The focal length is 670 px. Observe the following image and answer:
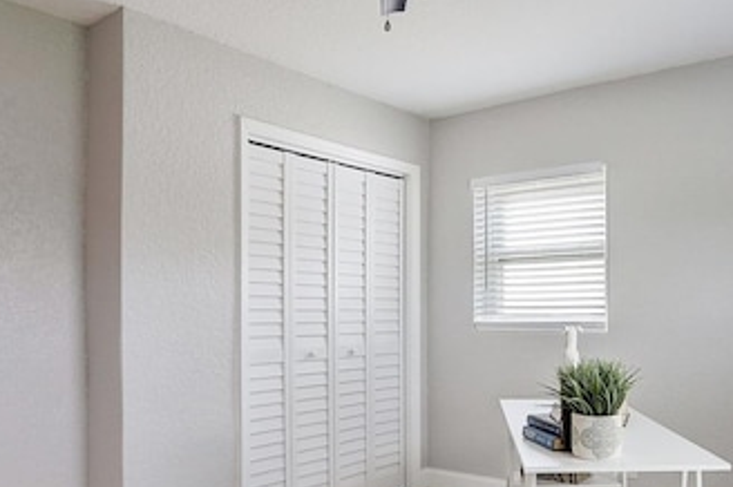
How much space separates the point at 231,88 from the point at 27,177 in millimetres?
946

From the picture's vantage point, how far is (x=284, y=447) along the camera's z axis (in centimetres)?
356

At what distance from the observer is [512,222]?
3.97 metres

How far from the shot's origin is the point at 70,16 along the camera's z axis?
3.29 metres

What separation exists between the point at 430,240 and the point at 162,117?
5.87 feet

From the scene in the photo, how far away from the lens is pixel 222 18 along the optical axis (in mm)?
3189

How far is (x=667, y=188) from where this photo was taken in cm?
325

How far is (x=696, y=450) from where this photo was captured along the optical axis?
174 cm

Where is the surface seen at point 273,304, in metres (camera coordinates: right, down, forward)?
(-0.45, 0.33, 3.57)

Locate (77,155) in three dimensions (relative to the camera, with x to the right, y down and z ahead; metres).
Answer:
(-1.22, -0.36, 3.29)

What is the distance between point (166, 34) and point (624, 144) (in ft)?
7.39

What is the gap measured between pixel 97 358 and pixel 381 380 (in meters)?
1.58

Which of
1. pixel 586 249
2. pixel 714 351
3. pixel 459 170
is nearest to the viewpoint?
pixel 714 351

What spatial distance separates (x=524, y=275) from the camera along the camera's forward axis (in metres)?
3.88

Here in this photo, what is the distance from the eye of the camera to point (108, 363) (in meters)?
3.08

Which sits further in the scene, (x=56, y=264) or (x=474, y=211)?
(x=474, y=211)

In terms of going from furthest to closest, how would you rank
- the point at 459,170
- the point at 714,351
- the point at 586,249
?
the point at 459,170
the point at 586,249
the point at 714,351

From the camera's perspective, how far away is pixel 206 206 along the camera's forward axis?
334cm

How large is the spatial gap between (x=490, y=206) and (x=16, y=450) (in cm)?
266

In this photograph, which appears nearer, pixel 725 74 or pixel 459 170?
pixel 725 74

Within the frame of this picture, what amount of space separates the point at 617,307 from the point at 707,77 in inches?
49.0

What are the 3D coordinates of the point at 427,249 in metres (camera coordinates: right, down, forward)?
(0.42, 0.04, 4.36)

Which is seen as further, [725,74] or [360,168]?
[360,168]
